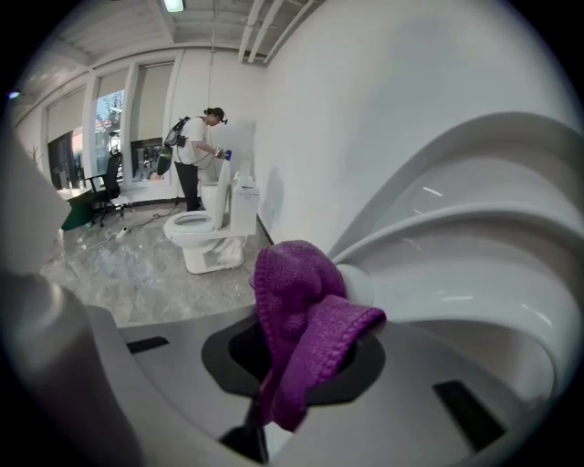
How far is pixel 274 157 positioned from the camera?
1296 millimetres

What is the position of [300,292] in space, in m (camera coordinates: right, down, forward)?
(0.003, 0.040, 0.090)

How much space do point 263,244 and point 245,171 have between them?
162.5 centimetres

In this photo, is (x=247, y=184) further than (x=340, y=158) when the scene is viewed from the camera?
Yes

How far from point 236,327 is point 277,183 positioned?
1301 millimetres

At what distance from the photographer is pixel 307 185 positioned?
2.684 feet

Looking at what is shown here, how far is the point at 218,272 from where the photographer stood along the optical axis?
1.05 meters

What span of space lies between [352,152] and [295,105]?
81.7cm

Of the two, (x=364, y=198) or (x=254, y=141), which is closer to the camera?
(x=364, y=198)

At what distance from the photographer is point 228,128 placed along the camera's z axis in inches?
74.57

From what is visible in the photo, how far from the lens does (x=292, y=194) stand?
100.3 cm

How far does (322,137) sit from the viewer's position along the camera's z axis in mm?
650

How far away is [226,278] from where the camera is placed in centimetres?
102.0

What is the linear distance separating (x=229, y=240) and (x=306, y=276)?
1.15 meters

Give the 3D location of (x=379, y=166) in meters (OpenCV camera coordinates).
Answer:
(0.286, -0.232, 0.409)

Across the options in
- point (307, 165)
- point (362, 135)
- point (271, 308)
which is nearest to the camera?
point (271, 308)

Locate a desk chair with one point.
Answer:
(109, 190)

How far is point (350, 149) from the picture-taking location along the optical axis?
50.4 centimetres
